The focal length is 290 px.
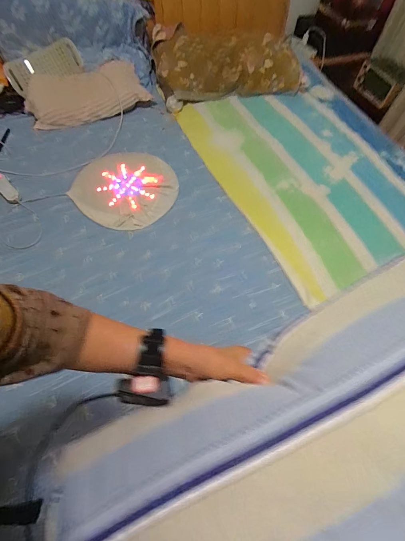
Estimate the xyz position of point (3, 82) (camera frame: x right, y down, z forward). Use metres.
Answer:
(-0.836, -0.787, 1.216)

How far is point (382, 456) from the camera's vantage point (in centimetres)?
25.5

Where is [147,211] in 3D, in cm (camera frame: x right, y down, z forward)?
(-19.5, -21.2, 103.4)

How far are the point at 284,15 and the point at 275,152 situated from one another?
1071 millimetres

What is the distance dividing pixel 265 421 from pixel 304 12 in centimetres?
234.7

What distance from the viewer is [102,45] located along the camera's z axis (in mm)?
1333

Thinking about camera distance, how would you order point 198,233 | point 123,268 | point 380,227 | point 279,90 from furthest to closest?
point 279,90, point 380,227, point 198,233, point 123,268

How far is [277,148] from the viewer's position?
1.413 m

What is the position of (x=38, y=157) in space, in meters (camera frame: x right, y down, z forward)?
(-0.647, -0.443, 1.140)

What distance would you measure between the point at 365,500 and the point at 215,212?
0.920 meters

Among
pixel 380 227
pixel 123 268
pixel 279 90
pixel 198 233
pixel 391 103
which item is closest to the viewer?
pixel 123 268

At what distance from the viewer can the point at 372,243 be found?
1.167m

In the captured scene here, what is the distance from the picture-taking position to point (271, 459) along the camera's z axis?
0.257 m

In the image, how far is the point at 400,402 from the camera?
0.270m

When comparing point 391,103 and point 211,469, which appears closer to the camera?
point 211,469

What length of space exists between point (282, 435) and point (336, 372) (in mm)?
82

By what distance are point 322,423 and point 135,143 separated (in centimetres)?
126.2

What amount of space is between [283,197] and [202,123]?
451 mm

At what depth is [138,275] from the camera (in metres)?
0.904

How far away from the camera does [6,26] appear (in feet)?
3.807

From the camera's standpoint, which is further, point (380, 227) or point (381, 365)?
point (380, 227)

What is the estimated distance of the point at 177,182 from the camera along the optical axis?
1092 mm

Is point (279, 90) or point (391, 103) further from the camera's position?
point (391, 103)
